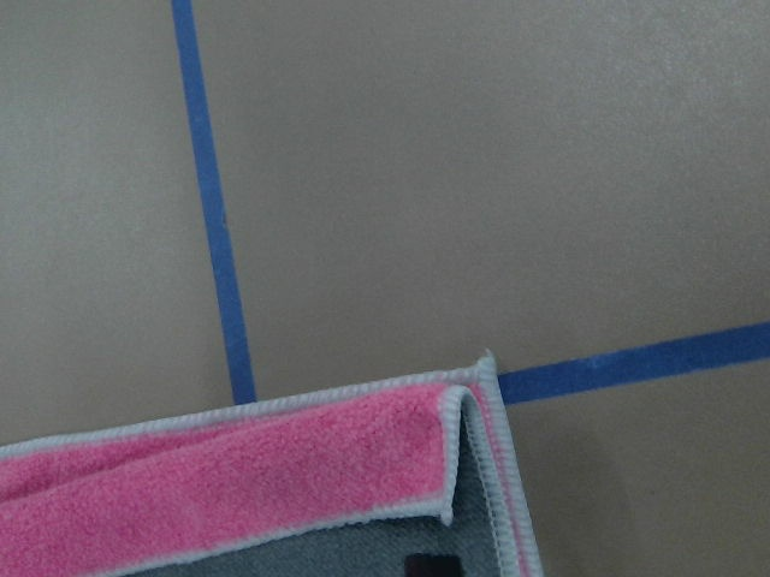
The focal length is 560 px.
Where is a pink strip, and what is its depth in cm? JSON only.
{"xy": [108, 505], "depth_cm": 21.7}
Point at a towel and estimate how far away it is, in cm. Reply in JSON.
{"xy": [383, 477], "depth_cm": 18.4}
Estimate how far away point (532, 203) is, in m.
0.184
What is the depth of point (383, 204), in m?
0.202
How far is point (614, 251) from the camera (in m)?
0.174
